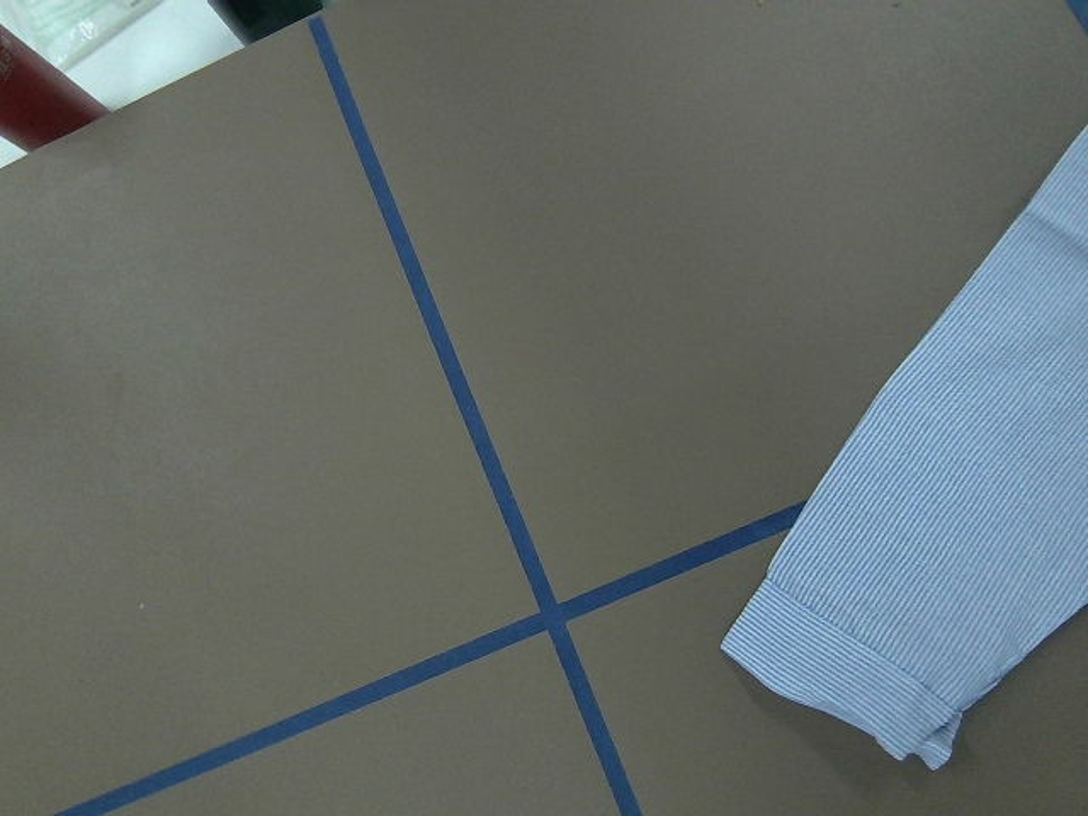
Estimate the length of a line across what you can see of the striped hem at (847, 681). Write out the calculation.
Actual size ~ 3.6 cm
Edge pixels: (828, 711), (869, 648)
Size in pixels = sqrt((869 - 828)**2 + (711 - 648)**2) = 75 px
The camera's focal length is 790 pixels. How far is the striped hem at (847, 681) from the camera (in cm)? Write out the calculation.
Distance from the camera = focal length * actual size / size in pixels = 790 * 3.6 / 75 = 37.9 cm
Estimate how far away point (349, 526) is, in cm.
44.7
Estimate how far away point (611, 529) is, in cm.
42.7
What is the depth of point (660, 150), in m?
0.457
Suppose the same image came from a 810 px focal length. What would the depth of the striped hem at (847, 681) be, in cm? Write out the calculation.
Distance from the camera = focal length * actual size / size in pixels = 810 * 3.6 / 75 = 38.9 cm
